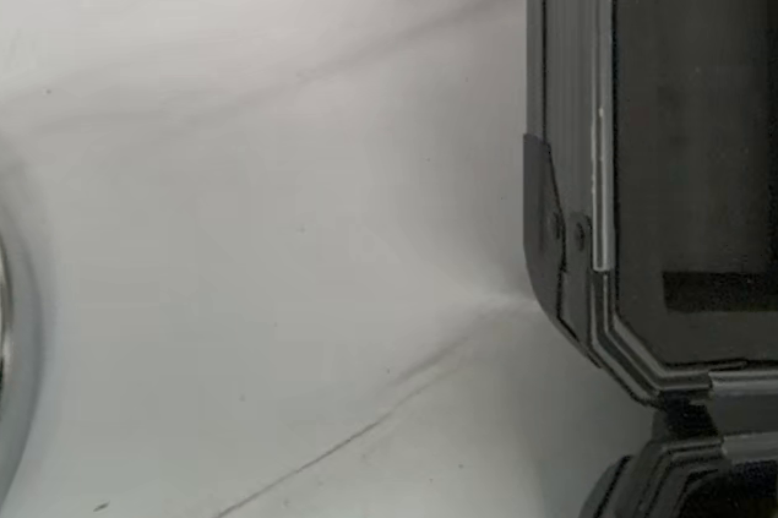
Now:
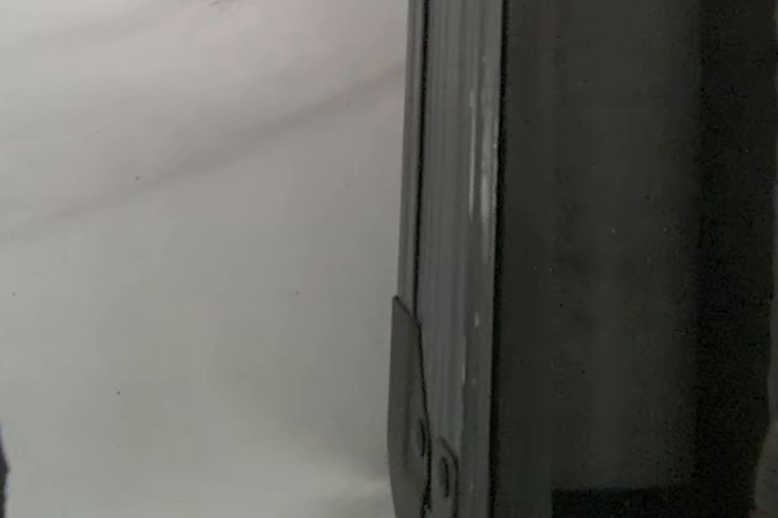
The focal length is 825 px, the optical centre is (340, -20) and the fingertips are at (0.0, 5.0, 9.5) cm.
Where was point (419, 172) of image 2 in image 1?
[544, 33]
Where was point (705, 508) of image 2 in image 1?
out of view
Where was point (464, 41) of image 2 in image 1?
out of view
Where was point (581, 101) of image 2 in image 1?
out of view
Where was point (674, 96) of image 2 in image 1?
out of view
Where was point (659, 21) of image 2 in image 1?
out of view
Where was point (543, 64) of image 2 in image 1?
out of view
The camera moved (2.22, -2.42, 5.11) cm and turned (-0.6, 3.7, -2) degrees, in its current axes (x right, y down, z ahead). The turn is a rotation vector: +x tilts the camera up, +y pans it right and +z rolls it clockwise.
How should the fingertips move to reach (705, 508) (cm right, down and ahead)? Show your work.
Same point in image 1: out of view, so can't triangulate
Depth ≈ 15.5 cm
Right of the camera ≈ 6.8 cm
Down from the camera ≈ 9.3 cm
Offset = (right, down, depth) - fingertips = (6.8, 9.3, 15.5) - (0.0, 5.0, 9.5) = (6.8, 4.3, 6.0) cm
Is that point where the fingertips would close? no
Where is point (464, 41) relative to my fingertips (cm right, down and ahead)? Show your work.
Same point in image 1: out of view, so can't triangulate
Depth ≈ 15.5 cm
Right of the camera = (x - centre x) · depth / focal length = (464 - 340) · 15.5 / 825 = 2.3 cm
Down from the camera = (y - centre y) · depth / focal length = (41 - (-20)) · 15.5 / 825 = 1.1 cm
Offset = (right, down, depth) - fingertips = (2.3, 1.1, 15.5) - (0.0, 5.0, 9.5) = (2.3, -3.9, 6.0) cm
Is that point where the fingertips would close? no
